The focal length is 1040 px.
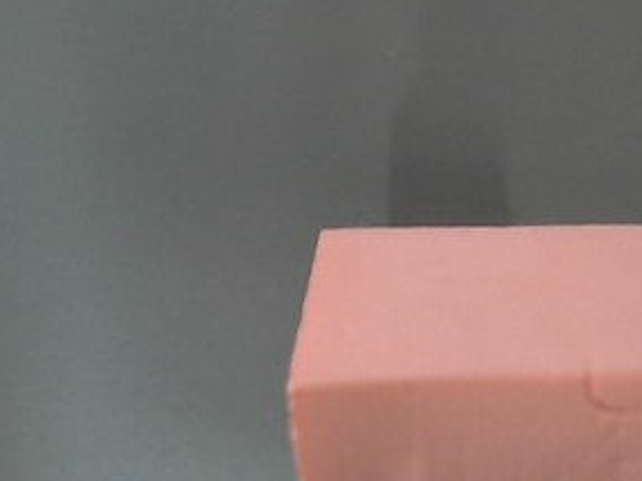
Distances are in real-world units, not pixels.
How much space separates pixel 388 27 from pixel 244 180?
4.1cm

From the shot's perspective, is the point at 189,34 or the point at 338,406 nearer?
the point at 338,406

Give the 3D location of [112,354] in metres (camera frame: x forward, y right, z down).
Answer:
(0.214, -0.041, 0.022)

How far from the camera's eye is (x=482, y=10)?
0.195 m

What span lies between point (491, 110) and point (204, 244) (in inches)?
2.44

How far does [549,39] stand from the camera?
0.638ft

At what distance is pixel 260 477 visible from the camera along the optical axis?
21.5cm

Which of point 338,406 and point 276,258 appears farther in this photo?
point 276,258

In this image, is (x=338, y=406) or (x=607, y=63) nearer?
(x=338, y=406)

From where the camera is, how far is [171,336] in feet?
0.697

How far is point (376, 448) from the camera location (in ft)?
0.409

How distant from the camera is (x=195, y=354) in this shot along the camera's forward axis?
212 mm

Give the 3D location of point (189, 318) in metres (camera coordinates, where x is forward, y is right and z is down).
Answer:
(0.211, -0.026, 0.015)

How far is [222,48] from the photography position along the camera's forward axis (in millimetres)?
201

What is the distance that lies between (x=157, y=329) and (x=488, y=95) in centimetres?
8.0

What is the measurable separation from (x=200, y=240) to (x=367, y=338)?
0.086 meters

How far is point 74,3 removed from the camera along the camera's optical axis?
203 mm

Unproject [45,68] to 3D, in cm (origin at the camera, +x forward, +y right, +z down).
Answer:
(20.6, -5.3, -3.3)

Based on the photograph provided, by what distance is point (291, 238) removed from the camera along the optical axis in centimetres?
20.6

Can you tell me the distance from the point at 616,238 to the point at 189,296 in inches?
3.61

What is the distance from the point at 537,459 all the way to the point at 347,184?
0.091m
